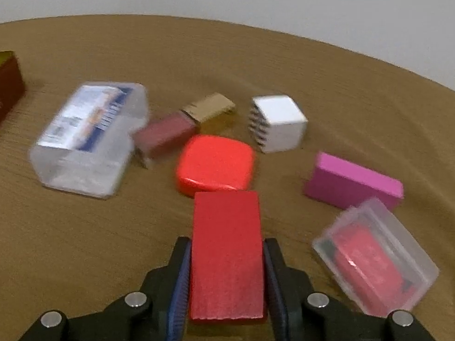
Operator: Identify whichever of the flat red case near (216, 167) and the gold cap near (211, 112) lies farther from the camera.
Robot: The gold cap.
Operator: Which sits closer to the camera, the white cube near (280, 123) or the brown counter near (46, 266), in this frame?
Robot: The brown counter.
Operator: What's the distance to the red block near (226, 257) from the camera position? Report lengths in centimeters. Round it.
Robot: 11 cm.
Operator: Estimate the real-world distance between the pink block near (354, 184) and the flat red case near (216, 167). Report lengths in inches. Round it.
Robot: 3 in.
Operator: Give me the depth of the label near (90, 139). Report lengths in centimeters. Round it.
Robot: 17 cm.
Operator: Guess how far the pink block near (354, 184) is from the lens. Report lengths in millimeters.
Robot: 162 mm.
